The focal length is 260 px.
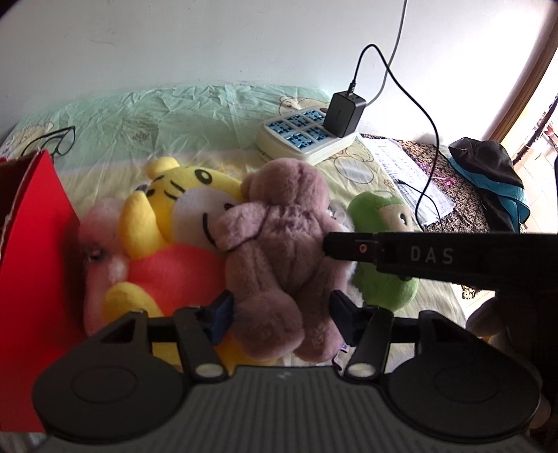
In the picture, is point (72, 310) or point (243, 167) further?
point (243, 167)

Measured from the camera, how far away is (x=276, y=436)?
39mm

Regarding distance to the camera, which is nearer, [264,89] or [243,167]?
[243,167]

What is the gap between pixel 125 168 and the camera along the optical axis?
29.9 cm

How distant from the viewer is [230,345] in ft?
0.465

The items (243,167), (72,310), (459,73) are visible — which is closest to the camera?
(72,310)

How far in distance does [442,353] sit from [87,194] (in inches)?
14.65

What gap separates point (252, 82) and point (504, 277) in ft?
1.953

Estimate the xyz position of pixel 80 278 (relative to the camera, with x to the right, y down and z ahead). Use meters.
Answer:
(-0.196, 0.044, 0.185)

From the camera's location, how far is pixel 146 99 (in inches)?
16.08

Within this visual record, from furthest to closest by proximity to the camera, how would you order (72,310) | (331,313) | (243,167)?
(243,167) > (72,310) > (331,313)

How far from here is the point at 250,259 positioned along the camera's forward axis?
0.514 feet

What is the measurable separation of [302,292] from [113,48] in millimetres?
561

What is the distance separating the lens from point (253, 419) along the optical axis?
0.144 ft

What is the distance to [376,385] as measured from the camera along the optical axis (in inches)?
2.18

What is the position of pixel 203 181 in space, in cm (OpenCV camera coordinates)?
(-6.6, -4.0, 19.5)

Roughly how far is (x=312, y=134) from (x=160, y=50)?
364 mm

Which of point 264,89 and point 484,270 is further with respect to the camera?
point 264,89

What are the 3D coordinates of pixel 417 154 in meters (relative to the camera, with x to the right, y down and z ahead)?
(0.431, -0.257, 0.759)

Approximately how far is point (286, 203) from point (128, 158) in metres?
0.274

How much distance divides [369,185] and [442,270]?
1.053 feet

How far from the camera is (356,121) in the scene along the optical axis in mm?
372

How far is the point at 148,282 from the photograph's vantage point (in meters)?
0.150
